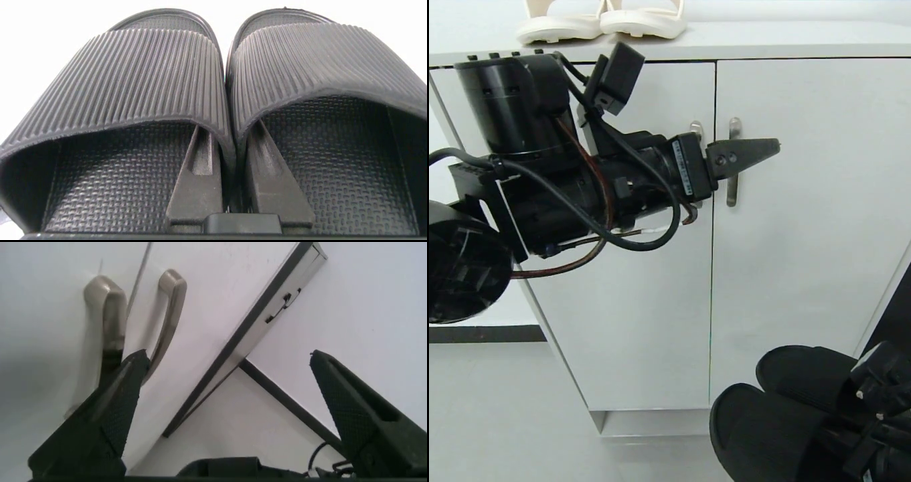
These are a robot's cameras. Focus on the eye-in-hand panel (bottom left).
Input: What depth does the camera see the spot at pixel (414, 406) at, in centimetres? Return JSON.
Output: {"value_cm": 83}
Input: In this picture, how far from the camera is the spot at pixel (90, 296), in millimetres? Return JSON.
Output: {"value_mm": 107}
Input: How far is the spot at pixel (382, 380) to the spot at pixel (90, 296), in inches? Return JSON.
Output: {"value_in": 41}
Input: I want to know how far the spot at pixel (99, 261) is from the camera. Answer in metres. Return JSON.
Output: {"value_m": 0.10}
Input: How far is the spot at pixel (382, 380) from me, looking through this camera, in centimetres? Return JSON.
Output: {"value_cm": 85}
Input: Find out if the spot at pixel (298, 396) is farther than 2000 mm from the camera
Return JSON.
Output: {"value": false}
